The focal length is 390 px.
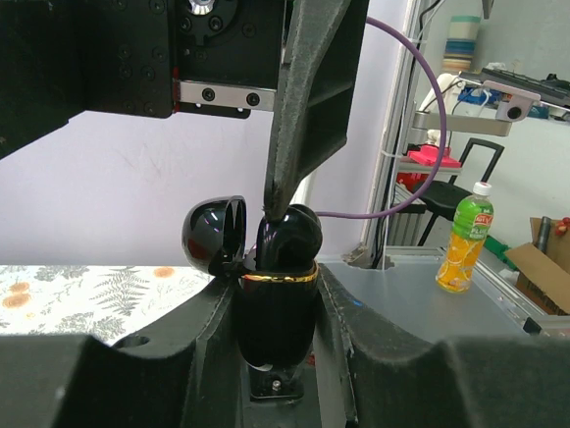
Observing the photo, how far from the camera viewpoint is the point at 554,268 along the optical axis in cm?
184.9

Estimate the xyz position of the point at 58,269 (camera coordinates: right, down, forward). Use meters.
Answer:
(-0.425, 0.104, 0.710)

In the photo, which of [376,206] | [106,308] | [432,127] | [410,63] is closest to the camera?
[106,308]

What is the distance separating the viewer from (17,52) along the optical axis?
4.78 inches

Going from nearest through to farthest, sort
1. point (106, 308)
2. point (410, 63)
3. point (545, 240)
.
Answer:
point (106, 308), point (410, 63), point (545, 240)

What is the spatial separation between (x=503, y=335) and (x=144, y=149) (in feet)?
2.35

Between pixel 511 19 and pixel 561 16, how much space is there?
1.311 ft

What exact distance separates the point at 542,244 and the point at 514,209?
1.866 feet

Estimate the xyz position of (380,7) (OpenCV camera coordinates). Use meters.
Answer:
(0.167, -0.361, 0.677)

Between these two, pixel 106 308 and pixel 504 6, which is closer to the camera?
pixel 106 308

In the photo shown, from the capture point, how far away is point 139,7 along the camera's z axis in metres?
0.15

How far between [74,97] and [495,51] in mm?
3569

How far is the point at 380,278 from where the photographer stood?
2.601ft

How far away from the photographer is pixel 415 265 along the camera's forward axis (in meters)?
0.85

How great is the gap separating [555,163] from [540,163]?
0.324ft

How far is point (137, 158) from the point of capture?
28.01 inches

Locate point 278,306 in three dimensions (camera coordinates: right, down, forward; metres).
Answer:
(-0.002, 0.027, 0.112)

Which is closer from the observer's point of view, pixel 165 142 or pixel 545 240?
pixel 165 142

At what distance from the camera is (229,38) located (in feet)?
0.55

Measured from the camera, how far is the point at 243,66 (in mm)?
174

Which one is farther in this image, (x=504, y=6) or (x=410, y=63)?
(x=504, y=6)

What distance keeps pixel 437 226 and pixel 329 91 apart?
6.684 feet

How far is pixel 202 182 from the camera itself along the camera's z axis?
74.8 cm
